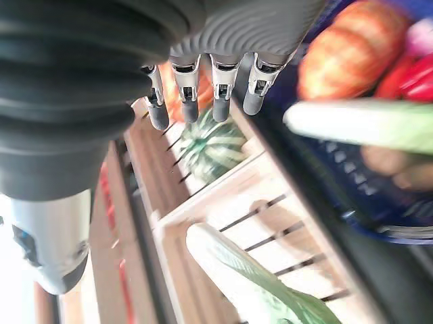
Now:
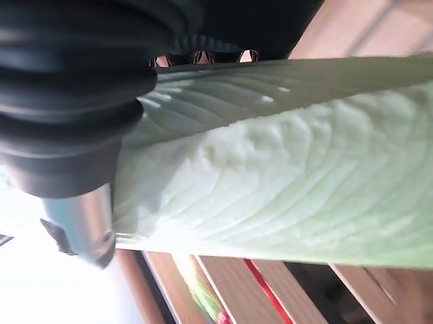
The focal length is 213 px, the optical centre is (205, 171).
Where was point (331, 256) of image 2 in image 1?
out of view
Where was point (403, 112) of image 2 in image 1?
out of view
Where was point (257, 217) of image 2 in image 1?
out of view
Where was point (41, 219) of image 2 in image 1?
on the gripper
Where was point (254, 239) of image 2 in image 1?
out of view
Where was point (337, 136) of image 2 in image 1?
out of view
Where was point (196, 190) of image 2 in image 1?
out of view
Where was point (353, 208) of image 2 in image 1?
out of view
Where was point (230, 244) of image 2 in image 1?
out of view
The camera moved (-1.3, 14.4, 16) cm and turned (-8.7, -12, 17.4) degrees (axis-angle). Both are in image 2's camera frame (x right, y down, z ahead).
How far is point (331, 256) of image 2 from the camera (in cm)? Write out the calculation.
Match in image 1: out of view, so can't triangulate
Depth by eye ≈ 9.4 cm
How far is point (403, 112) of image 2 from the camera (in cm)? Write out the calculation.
Match in image 1: out of view, so can't triangulate
Depth by eye ≈ 6.6 cm
